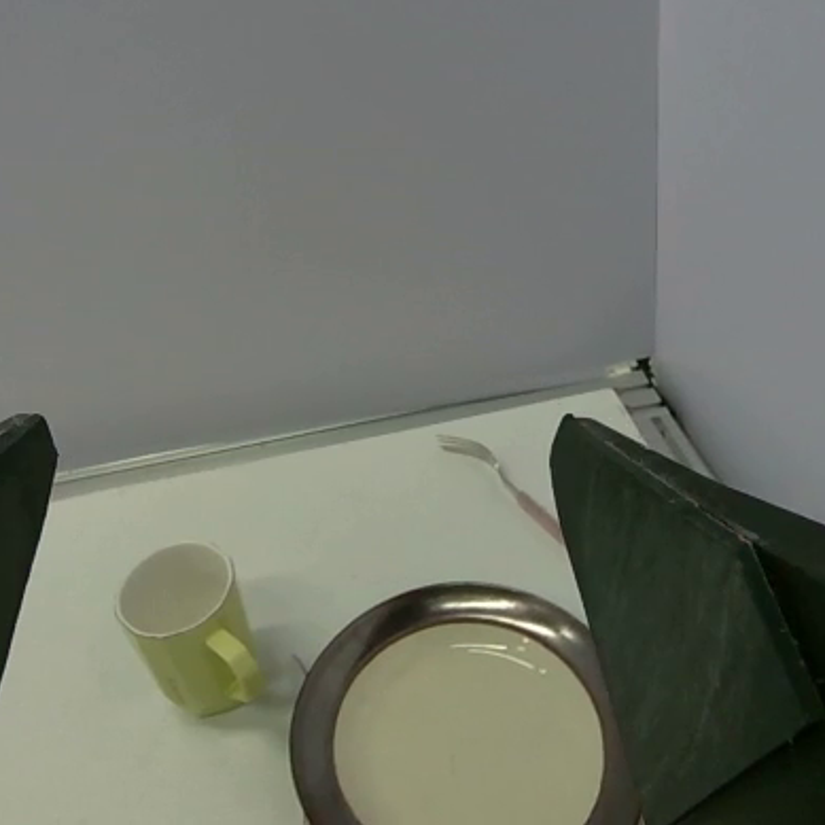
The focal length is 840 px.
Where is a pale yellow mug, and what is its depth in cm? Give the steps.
Position in the image: (183, 616)
Opposite edges: (164, 550), (208, 714)
Size in pixels = sqrt((208 - 164)^2 + (714 - 550)^2) = 170 px
True size: about 11.8 cm
Depth = focal length * true size / size in pixels = 840 * 11.8 / 170 = 58.3 cm
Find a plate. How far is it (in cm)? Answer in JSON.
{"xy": [457, 709], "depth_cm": 56.3}
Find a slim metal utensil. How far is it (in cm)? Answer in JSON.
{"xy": [452, 444], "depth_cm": 77.6}
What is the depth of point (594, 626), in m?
0.126
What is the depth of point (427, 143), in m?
0.694
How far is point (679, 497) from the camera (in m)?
0.099
